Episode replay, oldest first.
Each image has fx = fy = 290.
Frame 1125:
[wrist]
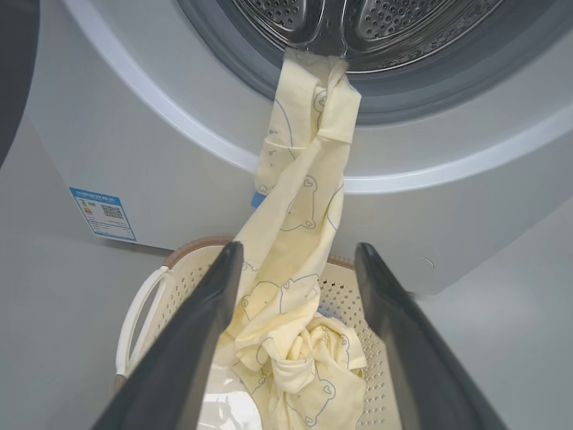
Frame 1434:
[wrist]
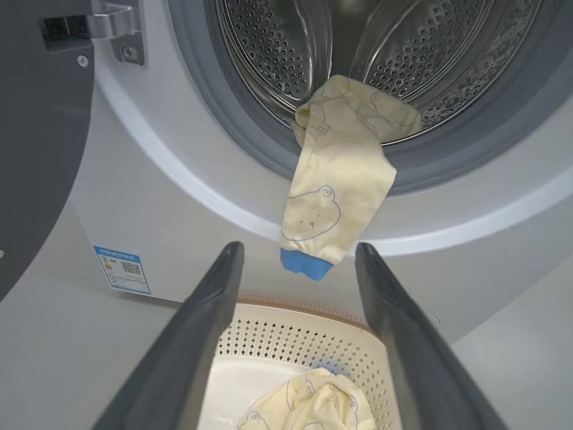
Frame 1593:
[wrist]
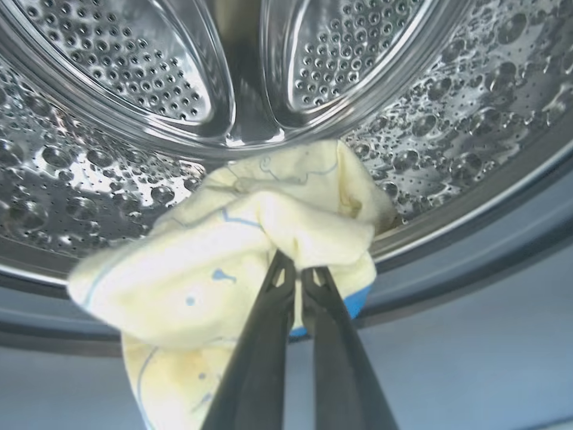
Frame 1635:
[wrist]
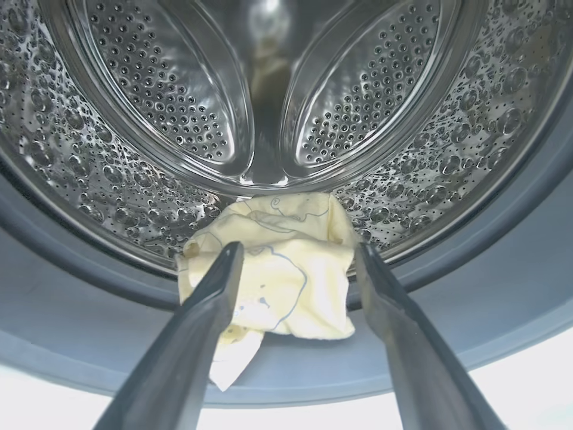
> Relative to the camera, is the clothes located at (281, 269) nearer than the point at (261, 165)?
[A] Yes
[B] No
A
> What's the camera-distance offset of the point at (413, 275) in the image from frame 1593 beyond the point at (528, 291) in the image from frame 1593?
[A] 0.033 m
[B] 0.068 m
A
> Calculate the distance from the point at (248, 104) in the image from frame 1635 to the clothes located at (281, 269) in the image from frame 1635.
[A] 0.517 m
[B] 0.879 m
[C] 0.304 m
C
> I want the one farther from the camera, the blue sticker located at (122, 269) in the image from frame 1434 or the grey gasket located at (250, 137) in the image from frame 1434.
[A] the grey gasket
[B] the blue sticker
B
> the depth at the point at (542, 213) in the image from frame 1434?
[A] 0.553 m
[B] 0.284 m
B
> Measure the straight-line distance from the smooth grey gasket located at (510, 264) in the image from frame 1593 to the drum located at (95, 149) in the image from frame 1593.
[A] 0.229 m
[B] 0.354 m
B
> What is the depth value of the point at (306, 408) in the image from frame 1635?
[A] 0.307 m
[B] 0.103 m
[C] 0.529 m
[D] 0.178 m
D
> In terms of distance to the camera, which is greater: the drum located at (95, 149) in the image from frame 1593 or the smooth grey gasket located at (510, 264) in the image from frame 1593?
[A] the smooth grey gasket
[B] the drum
B
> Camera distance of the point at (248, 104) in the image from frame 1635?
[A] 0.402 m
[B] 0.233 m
A
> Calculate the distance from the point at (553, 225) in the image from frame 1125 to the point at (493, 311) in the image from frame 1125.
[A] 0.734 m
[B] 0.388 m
B
